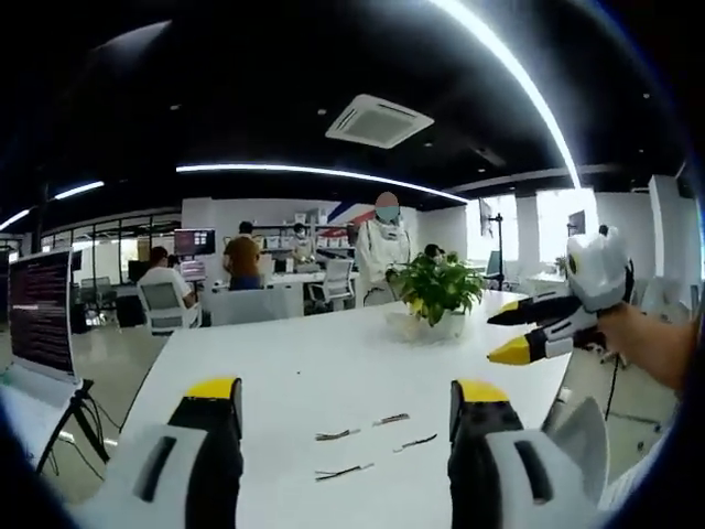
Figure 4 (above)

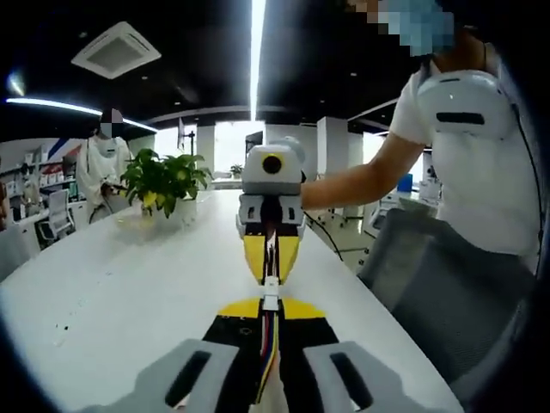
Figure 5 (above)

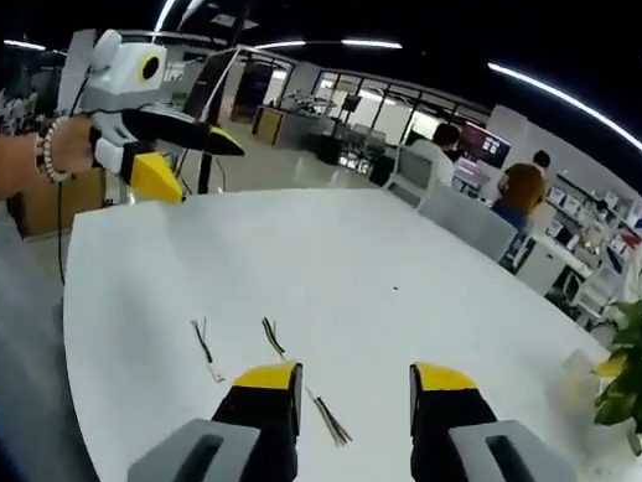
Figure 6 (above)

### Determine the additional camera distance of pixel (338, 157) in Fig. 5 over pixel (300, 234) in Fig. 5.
15.0 feet

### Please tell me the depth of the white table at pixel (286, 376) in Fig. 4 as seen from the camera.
2.0 feet

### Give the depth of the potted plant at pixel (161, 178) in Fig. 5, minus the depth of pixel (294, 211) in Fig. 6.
-0.6 feet

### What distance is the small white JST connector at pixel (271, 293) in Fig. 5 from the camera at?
0.4 feet

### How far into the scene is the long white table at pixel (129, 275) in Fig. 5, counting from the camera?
1.0 feet

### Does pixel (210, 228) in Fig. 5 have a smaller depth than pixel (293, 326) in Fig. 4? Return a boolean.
true

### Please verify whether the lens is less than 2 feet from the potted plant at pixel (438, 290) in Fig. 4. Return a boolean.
false

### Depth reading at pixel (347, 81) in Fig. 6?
18.5 feet

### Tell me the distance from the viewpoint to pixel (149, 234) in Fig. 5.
1.9 feet

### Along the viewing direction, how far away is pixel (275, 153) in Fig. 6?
14.7 feet

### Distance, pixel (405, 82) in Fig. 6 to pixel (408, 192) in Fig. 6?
15.1 feet

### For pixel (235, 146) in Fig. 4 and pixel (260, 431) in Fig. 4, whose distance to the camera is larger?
pixel (235, 146) in Fig. 4

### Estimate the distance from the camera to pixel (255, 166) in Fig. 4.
12.0 feet

